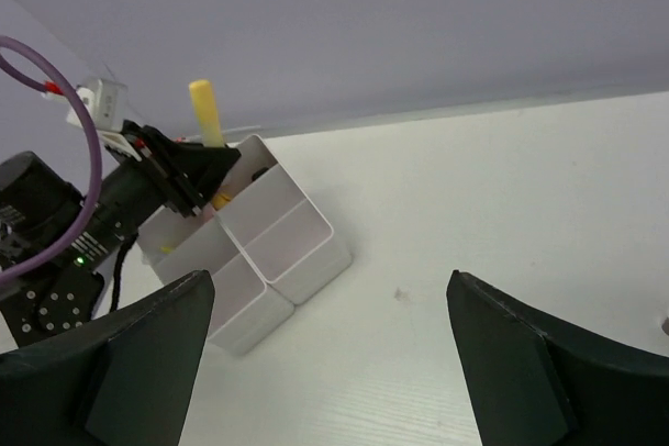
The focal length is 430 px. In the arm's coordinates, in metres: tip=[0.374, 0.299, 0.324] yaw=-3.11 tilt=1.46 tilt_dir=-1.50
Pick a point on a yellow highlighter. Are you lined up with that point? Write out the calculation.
Yellow highlighter: at (200, 90)
Where the gripper would land if lowered straight down: (469, 426)
Gap right in the picture ~ -0.175 m
Gap up in the picture ~ 0.285 m
Picture right, in the arm's axes = (cos(yaw), sin(yaw)) = (cos(-3.11), sin(-3.11)) = (-1.000, -0.032)
Picture up, in the arm's axes = (-sin(yaw), cos(yaw)) = (0.032, -1.000)
Move = gap right * picture right + gap up * picture up = -0.175 * (-1.000, -0.032) + 0.285 * (0.032, -1.000) = (0.184, -0.279) m
Goal = tip + move = (0.374, 0.299) + (0.184, -0.279) = (0.558, 0.020) m
Length of the move = sqrt(0.184**2 + (-0.279)**2) = 0.334 m
Lined up (within 0.02 m)? 0.334 >= 0.02, so no
